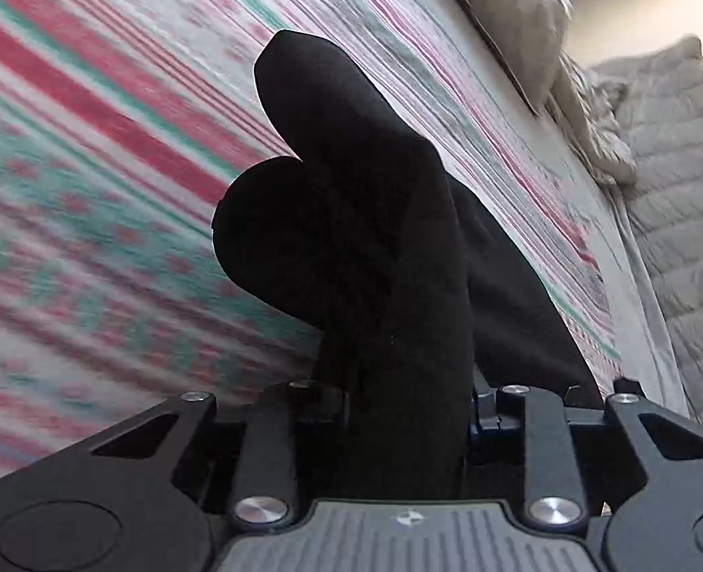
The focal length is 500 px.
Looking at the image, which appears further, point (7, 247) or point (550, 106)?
point (550, 106)

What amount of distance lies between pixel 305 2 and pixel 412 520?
323mm

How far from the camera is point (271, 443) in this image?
82 mm

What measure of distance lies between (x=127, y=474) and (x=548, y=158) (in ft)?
2.926

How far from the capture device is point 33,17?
12.9 cm

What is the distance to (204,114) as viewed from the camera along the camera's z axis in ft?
0.620

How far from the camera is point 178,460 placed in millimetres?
75

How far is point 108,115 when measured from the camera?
0.151 metres

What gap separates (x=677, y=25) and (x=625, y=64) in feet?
1.349

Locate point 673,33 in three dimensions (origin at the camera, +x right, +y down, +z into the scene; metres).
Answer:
(1.293, -1.025, 1.526)

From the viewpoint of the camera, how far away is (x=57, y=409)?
0.110m

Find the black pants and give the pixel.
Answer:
[356,221]

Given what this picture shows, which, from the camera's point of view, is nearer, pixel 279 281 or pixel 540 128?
pixel 279 281

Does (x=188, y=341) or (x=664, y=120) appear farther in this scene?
(x=664, y=120)

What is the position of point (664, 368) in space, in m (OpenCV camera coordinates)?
(0.789, 0.227, 1.081)

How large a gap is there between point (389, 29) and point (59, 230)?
0.366 metres

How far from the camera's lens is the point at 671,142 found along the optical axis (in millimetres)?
1318

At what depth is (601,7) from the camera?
1.826 metres

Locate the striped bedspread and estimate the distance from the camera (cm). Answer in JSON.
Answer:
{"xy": [56, 59], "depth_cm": 13.6}
